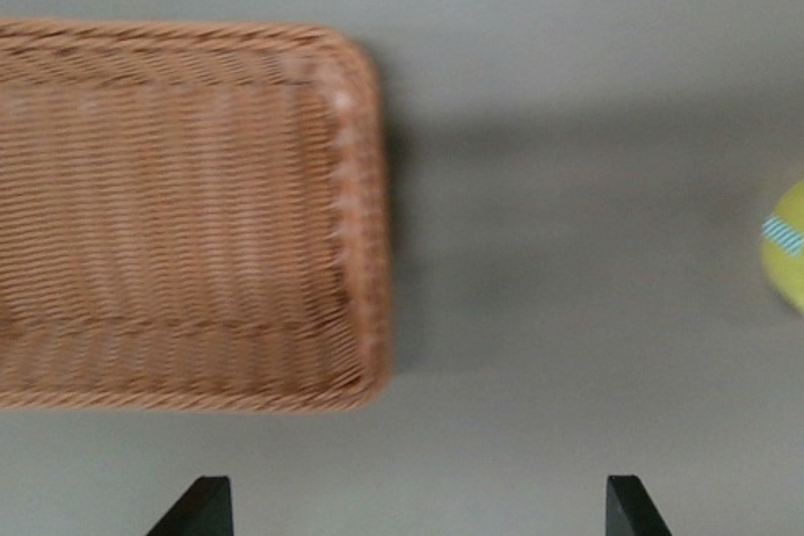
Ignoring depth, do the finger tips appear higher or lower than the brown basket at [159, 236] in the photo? lower
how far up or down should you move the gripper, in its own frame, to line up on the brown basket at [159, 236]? up: 48 mm
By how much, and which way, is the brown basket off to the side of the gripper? left: 197 mm
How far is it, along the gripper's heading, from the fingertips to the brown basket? 274 mm
